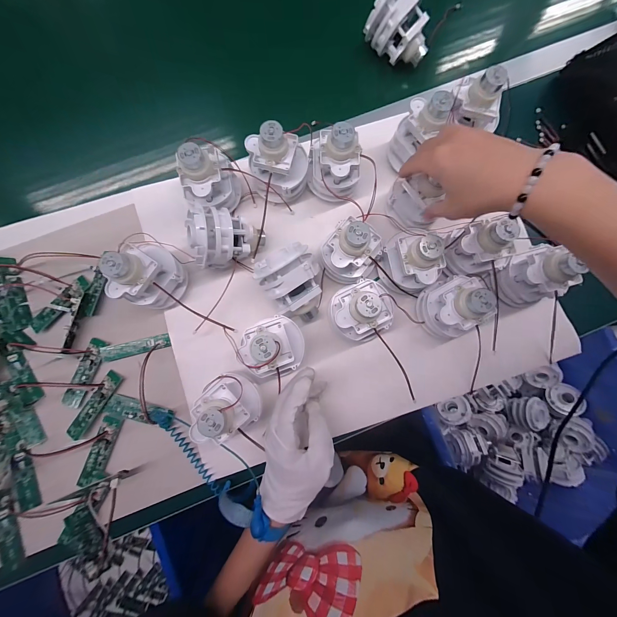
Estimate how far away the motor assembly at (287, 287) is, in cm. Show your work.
Edge pixels: (273, 251), (316, 315)
True span: about 8.6 cm
Span in the image = sqrt((316 - 273)^2 + (315 - 251)^2) = 77 px
Focal length: about 260 px
Depth = focal length * true span / span in the image = 260 * 8.6 / 77 = 29.0 cm
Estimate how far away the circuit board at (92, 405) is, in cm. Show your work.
Edge pixels: (117, 373), (71, 439)
True span: about 9.4 cm
Span in the image = sqrt((117 - 71)^2 + (439 - 373)^2) = 80 px
Depth = focal length * true span / span in the image = 260 * 9.4 / 80 = 30.6 cm
